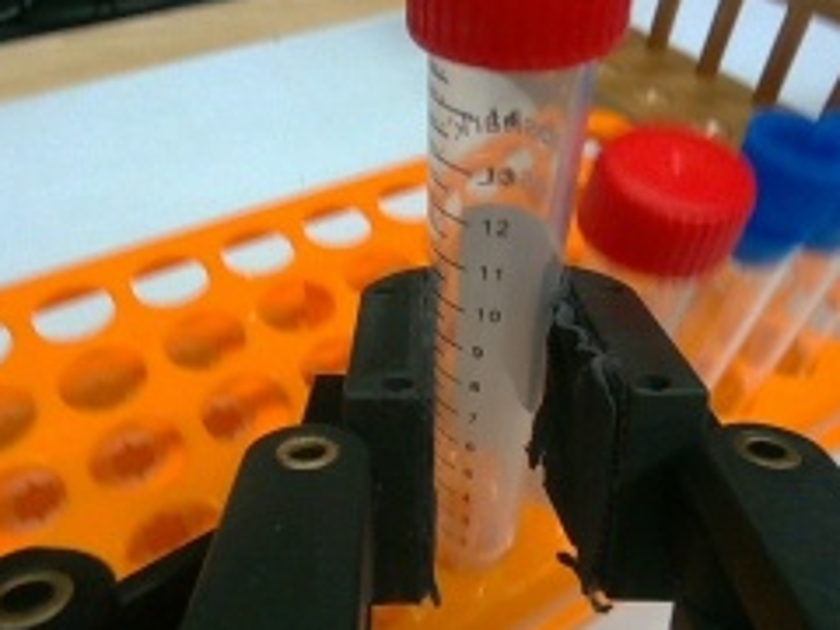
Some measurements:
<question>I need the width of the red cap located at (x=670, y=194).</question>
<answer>1.9 cm.</answer>
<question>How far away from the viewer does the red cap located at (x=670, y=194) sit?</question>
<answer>9.1 cm.</answer>
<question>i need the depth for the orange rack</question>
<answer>14.9 cm.</answer>
